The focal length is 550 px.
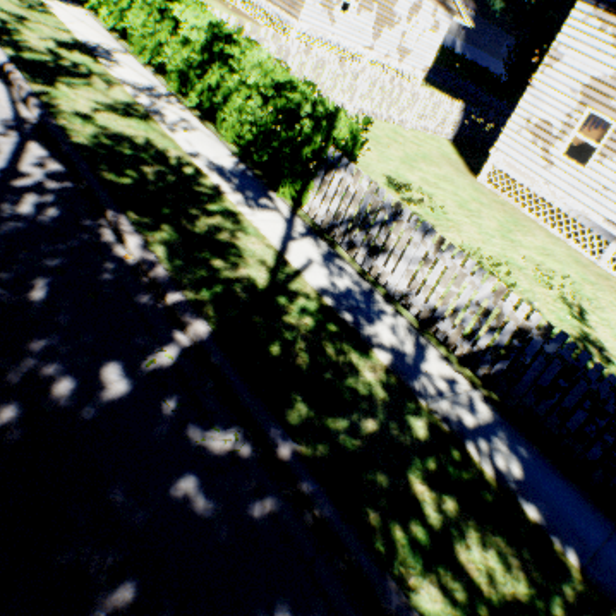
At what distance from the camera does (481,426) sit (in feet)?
20.8

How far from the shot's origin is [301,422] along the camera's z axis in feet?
17.3

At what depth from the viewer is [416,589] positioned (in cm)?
422

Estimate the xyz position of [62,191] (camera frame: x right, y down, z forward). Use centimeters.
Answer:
(-306, -148, 727)

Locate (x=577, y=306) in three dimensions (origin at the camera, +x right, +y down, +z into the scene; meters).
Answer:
(6.06, -0.04, 11.74)

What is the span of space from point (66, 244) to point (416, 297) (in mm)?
4637

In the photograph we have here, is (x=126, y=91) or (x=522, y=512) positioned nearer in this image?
(x=522, y=512)

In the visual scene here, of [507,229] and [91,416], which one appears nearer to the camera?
[91,416]

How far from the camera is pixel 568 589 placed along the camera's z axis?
478 cm

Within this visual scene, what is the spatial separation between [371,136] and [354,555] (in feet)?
49.1

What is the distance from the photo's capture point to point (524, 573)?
4.74m

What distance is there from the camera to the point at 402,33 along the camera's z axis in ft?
96.6

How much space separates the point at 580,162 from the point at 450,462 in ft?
55.3

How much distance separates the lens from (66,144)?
810 centimetres

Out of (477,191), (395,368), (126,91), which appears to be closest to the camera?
(395,368)

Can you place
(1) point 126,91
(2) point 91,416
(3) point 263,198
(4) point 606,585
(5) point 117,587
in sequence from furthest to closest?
(1) point 126,91, (3) point 263,198, (4) point 606,585, (2) point 91,416, (5) point 117,587

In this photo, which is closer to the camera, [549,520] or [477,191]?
[549,520]

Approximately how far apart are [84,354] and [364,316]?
360 cm

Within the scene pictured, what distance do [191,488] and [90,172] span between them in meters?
5.05

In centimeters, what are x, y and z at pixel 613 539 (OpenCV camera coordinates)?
(327, 246, 557)

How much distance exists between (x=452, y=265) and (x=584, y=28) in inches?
488

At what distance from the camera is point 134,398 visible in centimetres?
491

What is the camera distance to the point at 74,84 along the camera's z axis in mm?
10155
